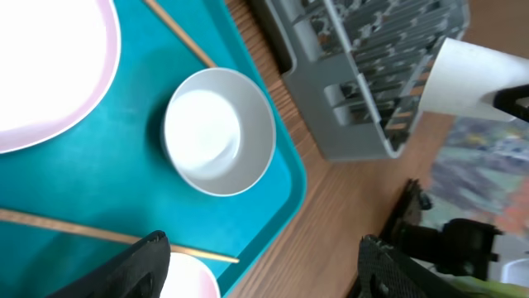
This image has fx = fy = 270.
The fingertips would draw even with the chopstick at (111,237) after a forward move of 10.3 centimetres.
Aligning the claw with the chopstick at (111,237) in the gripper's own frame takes 13.3 centimetres to the left and 9.7 centimetres down.
